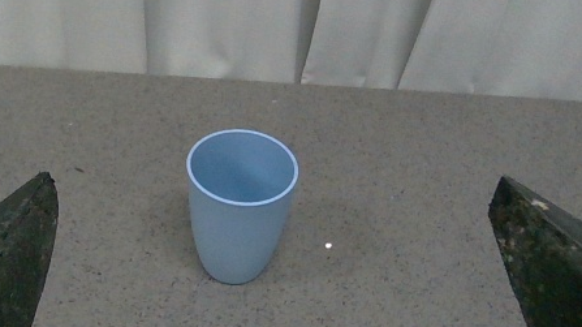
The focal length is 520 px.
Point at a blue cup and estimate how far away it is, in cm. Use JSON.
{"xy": [241, 171], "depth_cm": 41.7}
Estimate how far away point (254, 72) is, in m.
0.66
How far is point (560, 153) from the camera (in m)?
0.57
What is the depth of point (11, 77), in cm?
63.8
